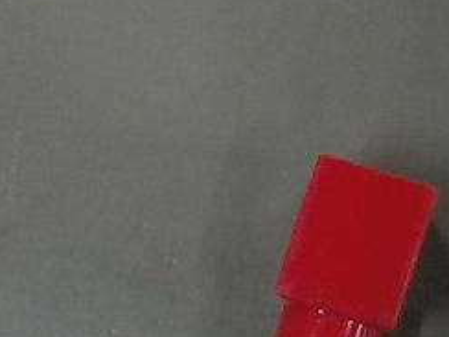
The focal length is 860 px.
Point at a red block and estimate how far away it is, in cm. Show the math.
Position in the image: (354, 251)
Edges: (284, 259), (405, 297)
Apparent size = √((405 - 284)² + (297 - 259)²) = 127 px
Actual size ≈ 3.1 cm
Distance = focal length · actual size / apparent size = 860 · 3.1 / 127 = 21.0 cm
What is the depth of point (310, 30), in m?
0.248
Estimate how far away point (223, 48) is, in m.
0.249
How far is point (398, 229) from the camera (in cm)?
20.8
